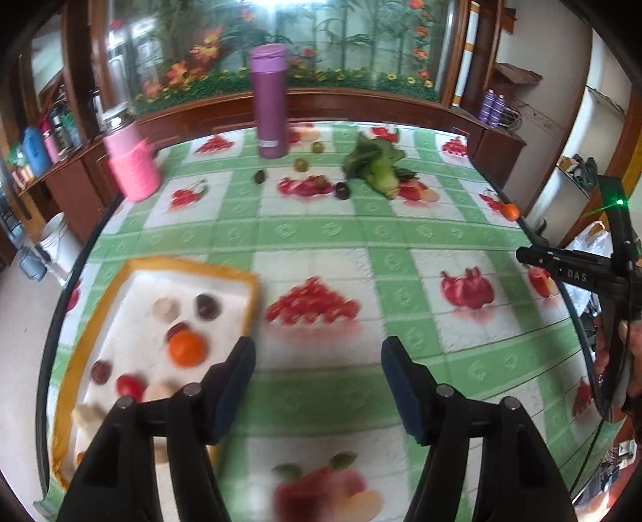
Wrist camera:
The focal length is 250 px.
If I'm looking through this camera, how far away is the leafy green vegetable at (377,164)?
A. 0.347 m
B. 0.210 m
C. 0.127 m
A.
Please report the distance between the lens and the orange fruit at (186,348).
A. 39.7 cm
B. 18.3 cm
B.
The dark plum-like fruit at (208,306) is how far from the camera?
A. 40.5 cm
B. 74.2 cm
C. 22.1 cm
C.
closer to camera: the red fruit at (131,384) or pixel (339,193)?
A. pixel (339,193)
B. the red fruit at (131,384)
B.
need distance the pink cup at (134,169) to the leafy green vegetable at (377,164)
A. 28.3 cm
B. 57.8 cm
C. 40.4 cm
C.
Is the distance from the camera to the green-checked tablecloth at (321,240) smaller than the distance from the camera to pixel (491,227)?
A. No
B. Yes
B.
